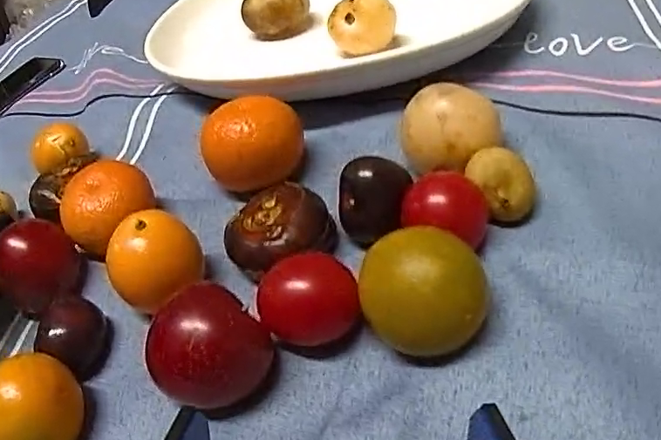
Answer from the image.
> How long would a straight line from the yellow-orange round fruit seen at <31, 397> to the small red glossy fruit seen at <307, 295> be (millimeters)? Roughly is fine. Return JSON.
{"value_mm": 96}
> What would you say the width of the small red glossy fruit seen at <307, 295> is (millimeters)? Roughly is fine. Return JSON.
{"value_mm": 31}
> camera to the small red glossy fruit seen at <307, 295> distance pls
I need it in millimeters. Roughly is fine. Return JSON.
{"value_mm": 161}
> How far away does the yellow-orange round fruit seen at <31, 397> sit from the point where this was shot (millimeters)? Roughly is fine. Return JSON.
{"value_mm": 148}
